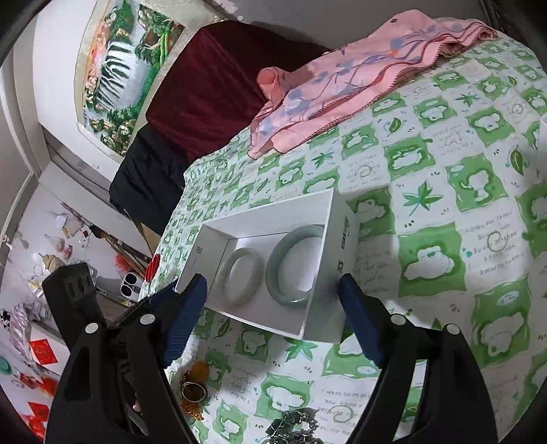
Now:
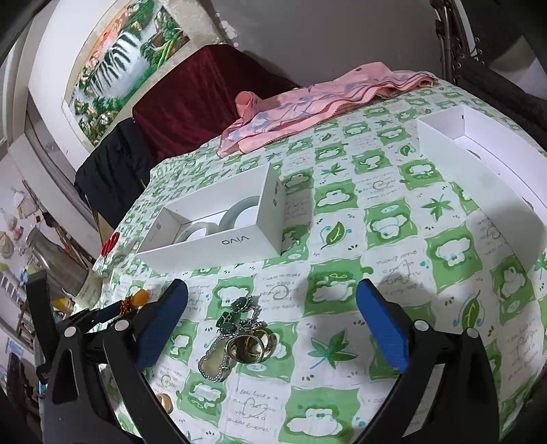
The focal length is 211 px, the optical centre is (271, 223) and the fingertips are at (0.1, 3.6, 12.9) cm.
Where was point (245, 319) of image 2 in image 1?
[299, 431]
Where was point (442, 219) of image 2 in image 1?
out of view
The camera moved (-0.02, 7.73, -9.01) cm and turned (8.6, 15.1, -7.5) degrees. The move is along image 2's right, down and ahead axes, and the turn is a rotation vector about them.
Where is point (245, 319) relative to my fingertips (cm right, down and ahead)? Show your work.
Same point in image 1: (299, 431)
Lens distortion: too large to triangulate
Depth ~ 15.6 cm
Right of the camera ~ -2.1 cm
Down from the camera ~ 7.7 cm
From the fingertips = (right, down, depth) - fingertips = (-2.1, 7.7, 15.6) - (0.1, 3.6, 12.9) = (-2.2, 4.1, 2.7) cm
Between the fingers? no
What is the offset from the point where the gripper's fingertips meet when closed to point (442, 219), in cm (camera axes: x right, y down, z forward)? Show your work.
Same point in image 1: out of view, so can't triangulate
Depth ~ 12.8 cm
Right of the camera ~ 13.8 cm
Down from the camera ~ -0.4 cm
From the fingertips = (right, down, depth) - fingertips = (13.8, -0.4, 12.8) - (0.1, 3.6, 12.9) = (13.7, -4.0, -0.1) cm
Between the fingers? no
